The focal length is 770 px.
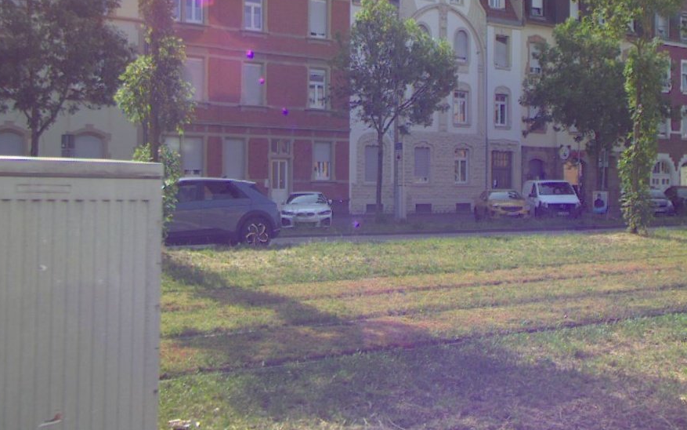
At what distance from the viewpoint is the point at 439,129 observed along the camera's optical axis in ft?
142

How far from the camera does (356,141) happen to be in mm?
40564

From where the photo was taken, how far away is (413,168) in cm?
4276

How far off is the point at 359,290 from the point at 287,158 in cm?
2838

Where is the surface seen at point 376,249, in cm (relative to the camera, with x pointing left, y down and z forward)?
(-64, 64, 1516)

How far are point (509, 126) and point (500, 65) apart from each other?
353 cm

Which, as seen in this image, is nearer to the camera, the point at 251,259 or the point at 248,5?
the point at 251,259

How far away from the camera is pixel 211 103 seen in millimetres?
36015

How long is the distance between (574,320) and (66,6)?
21.7 m

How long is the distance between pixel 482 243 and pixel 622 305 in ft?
24.1

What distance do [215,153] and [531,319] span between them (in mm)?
29354

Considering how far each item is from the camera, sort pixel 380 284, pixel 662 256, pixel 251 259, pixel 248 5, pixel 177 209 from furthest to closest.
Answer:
pixel 248 5 → pixel 177 209 → pixel 662 256 → pixel 251 259 → pixel 380 284

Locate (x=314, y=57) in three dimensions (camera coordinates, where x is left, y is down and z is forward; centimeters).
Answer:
(148, -772, 3909)

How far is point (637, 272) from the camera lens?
41.2 ft

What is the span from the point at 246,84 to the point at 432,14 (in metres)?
12.2

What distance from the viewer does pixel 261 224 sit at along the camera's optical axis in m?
17.3

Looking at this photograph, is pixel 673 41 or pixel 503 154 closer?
pixel 503 154

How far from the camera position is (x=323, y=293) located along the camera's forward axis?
33.2 ft

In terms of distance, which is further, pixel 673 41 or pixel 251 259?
pixel 673 41

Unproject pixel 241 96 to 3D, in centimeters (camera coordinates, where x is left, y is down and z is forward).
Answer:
(499, -551, 3712)

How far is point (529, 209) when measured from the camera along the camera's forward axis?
30.8 meters

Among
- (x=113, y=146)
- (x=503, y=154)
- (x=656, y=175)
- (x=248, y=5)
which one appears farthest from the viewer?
(x=656, y=175)

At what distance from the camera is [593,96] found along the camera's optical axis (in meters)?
38.0
